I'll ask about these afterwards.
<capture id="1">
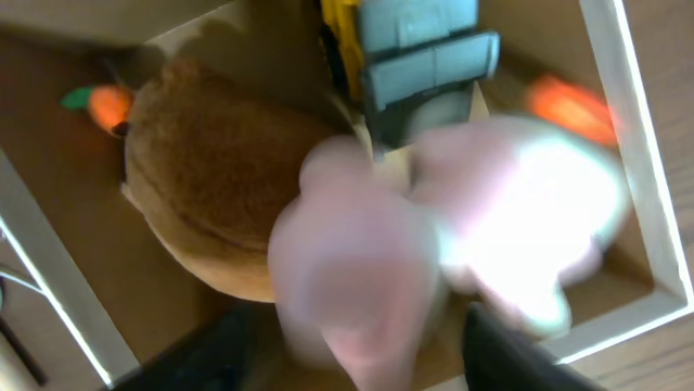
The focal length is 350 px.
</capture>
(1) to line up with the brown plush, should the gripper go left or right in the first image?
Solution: left
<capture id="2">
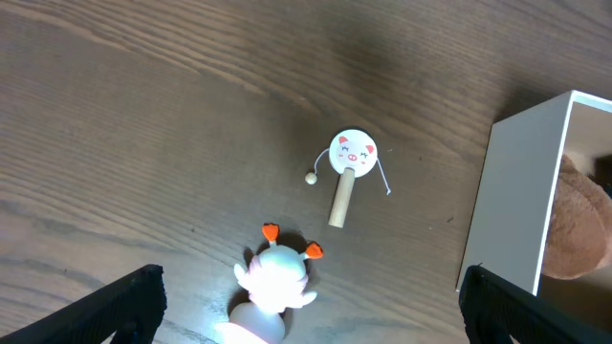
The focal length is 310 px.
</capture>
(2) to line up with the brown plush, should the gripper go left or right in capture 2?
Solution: right
